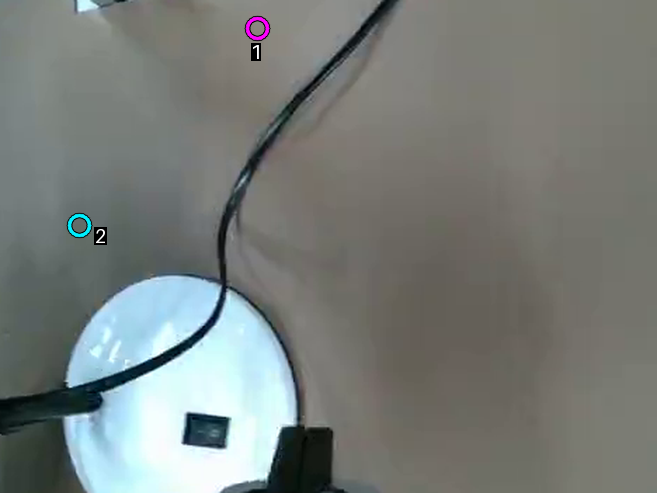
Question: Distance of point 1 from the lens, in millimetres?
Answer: 302 mm

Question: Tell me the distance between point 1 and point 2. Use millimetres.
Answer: 155 mm

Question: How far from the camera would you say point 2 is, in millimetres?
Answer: 326 mm

